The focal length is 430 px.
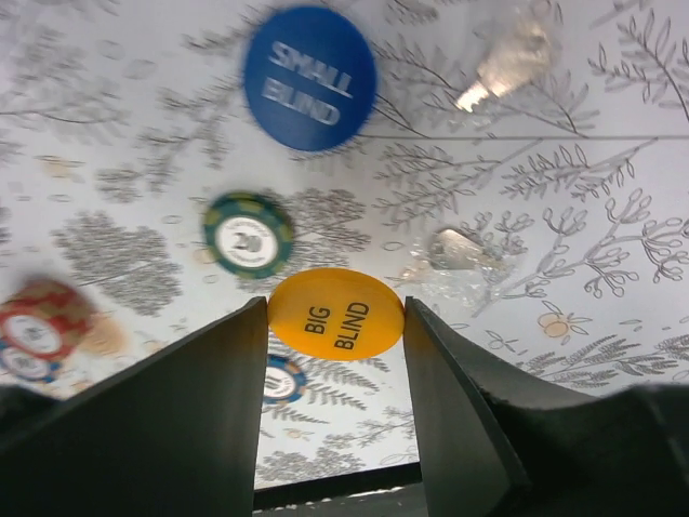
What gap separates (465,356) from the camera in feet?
0.302

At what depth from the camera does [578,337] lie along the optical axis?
0.209 m

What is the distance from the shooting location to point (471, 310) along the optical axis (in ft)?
0.674

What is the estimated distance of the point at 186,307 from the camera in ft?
0.725

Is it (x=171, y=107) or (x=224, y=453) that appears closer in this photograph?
(x=224, y=453)

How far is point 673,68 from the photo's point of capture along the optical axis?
140 millimetres

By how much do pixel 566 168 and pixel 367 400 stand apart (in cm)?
16.5

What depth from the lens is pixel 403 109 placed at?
0.508ft

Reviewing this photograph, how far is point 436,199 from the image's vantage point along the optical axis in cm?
17.4

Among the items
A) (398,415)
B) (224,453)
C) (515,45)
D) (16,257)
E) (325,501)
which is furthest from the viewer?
(325,501)

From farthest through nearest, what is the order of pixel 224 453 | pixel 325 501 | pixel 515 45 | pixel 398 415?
pixel 325 501, pixel 398 415, pixel 515 45, pixel 224 453

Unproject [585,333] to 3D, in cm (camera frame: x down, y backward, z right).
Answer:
(3.7, -20.8, 11.9)

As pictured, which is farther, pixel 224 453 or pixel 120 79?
pixel 120 79

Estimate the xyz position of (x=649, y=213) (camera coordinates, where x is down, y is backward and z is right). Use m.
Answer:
(-0.018, -0.169, 0.123)

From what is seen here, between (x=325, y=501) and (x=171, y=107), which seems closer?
(x=171, y=107)

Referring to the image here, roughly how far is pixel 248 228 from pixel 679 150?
169 millimetres

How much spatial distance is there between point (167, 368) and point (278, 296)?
0.210 feet

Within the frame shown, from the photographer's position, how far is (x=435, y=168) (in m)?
0.167

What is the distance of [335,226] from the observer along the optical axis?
0.186 metres

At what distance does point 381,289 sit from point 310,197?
6.2 centimetres

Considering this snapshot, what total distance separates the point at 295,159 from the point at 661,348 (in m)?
0.200

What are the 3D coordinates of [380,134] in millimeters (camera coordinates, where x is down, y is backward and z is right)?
(-47, -161, 14)

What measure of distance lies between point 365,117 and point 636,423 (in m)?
0.135
